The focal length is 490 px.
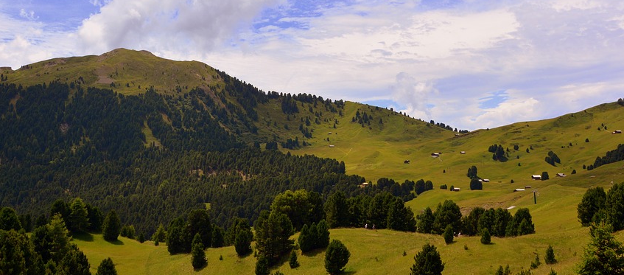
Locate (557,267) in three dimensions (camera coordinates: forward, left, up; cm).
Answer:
(6425, -3192, -1687)

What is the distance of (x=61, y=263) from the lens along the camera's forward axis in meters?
56.7

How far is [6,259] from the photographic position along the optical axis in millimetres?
45688

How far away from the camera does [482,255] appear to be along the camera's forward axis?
78.8m

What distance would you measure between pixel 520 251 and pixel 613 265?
50426mm

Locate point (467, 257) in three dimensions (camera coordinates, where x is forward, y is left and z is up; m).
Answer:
(78.88, -24.92, -19.26)

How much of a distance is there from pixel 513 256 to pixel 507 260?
2.04 meters

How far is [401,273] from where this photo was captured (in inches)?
3123

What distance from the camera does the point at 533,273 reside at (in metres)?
63.3

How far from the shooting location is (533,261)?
75364 millimetres

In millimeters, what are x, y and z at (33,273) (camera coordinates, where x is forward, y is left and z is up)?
(57590, 33201, -16165)

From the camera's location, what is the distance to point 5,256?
150 ft

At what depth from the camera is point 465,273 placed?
73.4m

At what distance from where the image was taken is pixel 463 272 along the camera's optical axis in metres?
73.9
